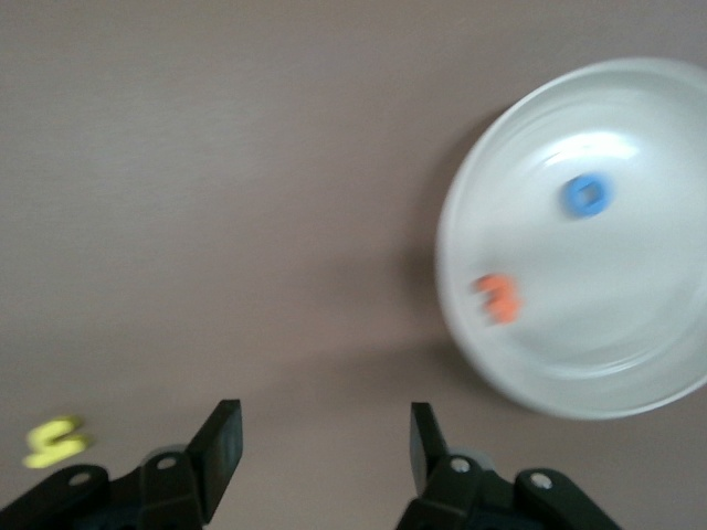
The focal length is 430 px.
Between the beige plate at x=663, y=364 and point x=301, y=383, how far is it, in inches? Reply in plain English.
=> The actual distance between point x=301, y=383 and the beige plate at x=663, y=364 is close to 8.9 inches.
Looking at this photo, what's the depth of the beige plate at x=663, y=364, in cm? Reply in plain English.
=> From the lens, the beige plate at x=663, y=364 is about 26.1 centimeters away.
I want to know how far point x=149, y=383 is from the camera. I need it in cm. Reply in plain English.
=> The distance from the camera to point x=149, y=383 is 26.7 centimeters.
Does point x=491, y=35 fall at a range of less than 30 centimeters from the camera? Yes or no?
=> Yes.
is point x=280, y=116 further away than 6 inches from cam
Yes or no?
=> Yes.
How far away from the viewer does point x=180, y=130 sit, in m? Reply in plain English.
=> Point x=180, y=130 sits 0.245 meters from the camera.
